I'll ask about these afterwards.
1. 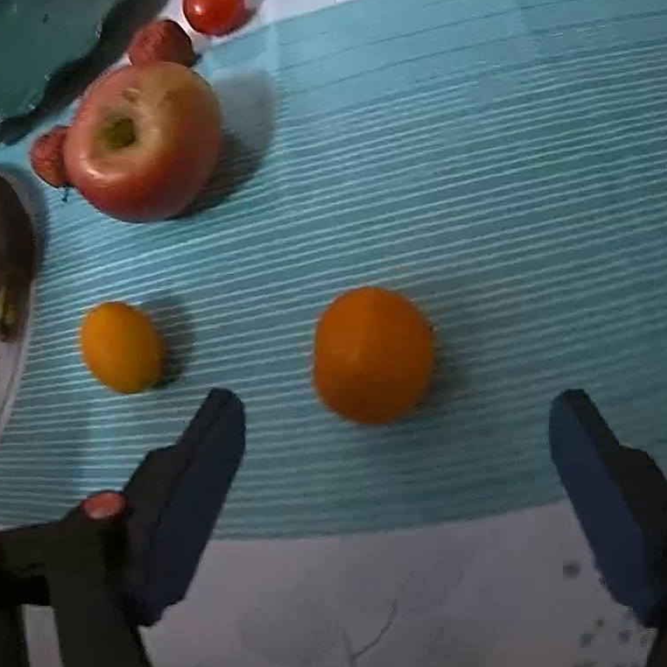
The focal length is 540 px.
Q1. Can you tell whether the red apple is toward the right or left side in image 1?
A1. Left.

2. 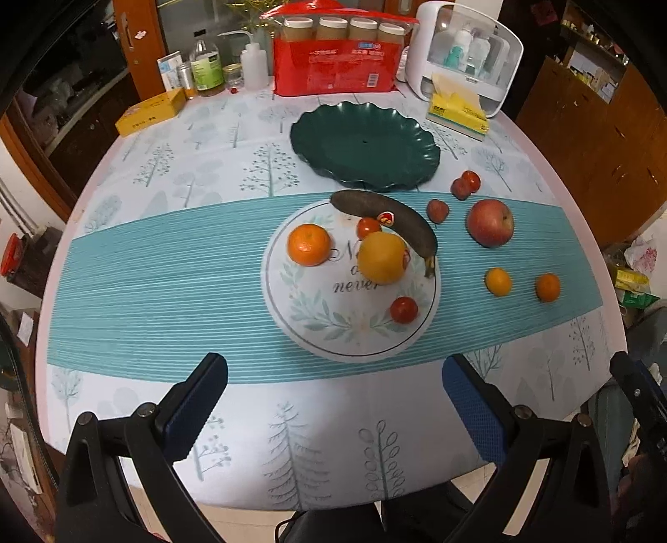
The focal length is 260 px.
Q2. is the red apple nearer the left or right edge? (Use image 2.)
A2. Right.

